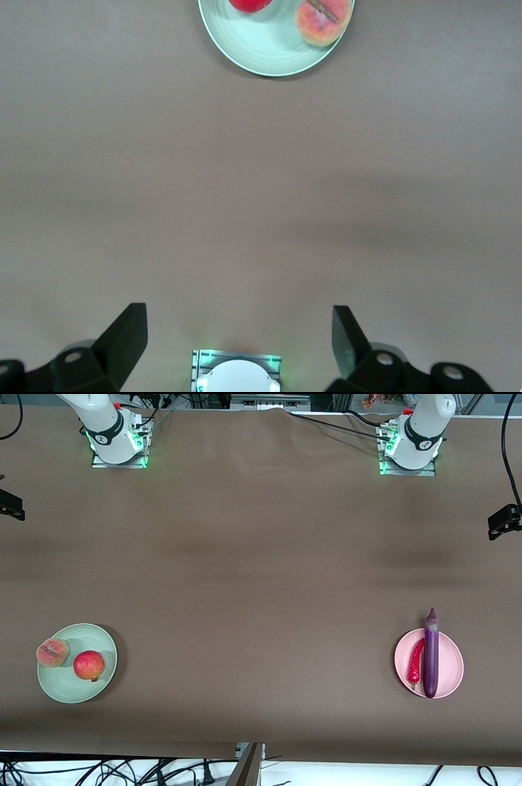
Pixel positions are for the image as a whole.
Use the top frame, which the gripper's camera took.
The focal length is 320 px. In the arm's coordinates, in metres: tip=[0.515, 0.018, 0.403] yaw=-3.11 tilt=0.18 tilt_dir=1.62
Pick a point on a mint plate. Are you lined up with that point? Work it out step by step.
Mint plate: at (261, 45)
Where the gripper would land: (253, 163)
Gap right in the image: about 0.017 m
Gap up in the image: about 0.186 m
Image right, in the arm's axes = (cos(yaw), sin(yaw)) = (cos(-3.11), sin(-3.11)) = (-1.000, -0.032)
Image up, in the arm's axes = (-sin(yaw), cos(yaw)) = (0.032, -1.000)
Move = gap right * image right + gap up * image up = 0.017 * (-1.000, -0.032) + 0.186 * (0.032, -1.000) = (-0.011, -0.187) m
Target = tip + move = (0.515, 0.018) + (-0.011, -0.187) = (0.504, -0.169) m
Length of the move = sqrt((-0.011)^2 + (-0.187)^2) = 0.187 m
Lined up (within 0.02 m)? 0.187 >= 0.02, so no
